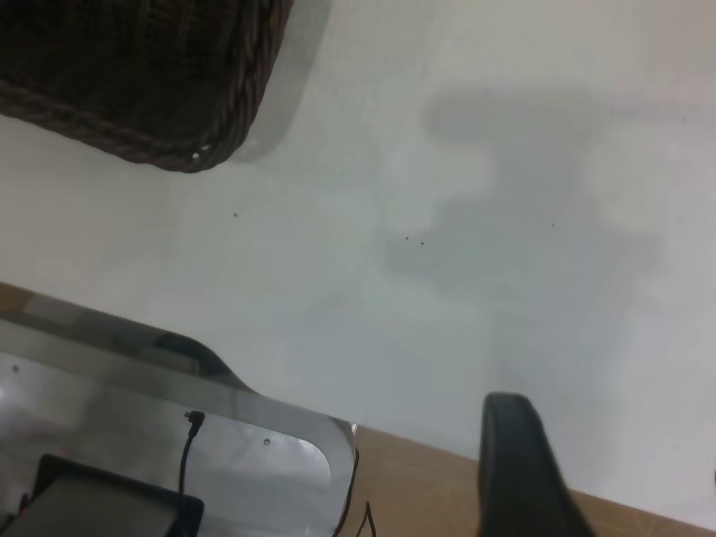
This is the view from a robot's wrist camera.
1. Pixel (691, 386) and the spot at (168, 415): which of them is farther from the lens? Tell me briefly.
It would be the spot at (168, 415).
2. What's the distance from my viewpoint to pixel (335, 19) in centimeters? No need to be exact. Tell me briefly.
About 40 cm.
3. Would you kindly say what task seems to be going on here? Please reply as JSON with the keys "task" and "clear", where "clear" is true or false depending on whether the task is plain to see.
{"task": "unclear; a gripper is over a mostly empty white surface", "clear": false}
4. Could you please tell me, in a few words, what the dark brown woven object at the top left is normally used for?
Holding or carrying things
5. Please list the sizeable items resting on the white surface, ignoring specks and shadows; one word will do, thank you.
Basket
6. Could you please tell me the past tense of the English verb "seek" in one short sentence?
The past tense of "seek" is "sought".
